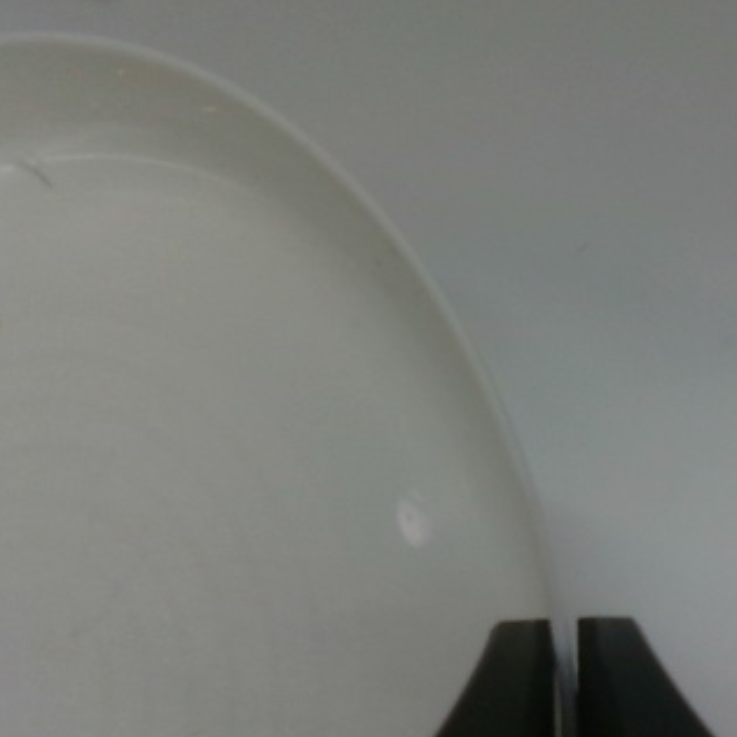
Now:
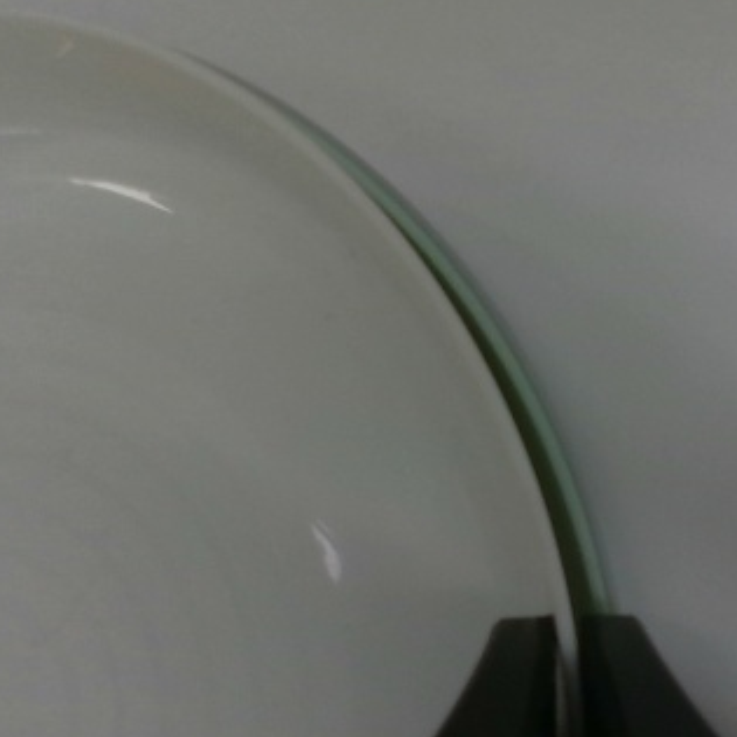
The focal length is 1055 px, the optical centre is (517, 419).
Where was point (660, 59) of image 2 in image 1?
[496, 334]
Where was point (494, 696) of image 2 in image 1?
on the gripper
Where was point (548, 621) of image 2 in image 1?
on the gripper
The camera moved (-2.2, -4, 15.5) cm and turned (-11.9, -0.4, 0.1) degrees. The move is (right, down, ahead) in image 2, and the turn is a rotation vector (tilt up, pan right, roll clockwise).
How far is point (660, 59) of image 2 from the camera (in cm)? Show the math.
Match in image 1: (496, 334)
Lens distortion: small
Corrected for the turn = (496, 334) rotated by (11.9, 0.4, -0.1) degrees = (502, 106)
Shift in x = 502 - 660 = -158 px
Pixels from centre = 502 - 517 = -15 px
Depth = (focal length × move right - pixels from centre × move ahead) / shift = (1055 × (-2.2) - (-15) × 15.5) / (-158) = (-2321 - (-232.5)) / (-158) = -2088.5 / (-158) = 13.2 cm
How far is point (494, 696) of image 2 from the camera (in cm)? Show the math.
Match in image 1: it moves with the camera, so can't triangulate
Depth ≈ 9.6 cm
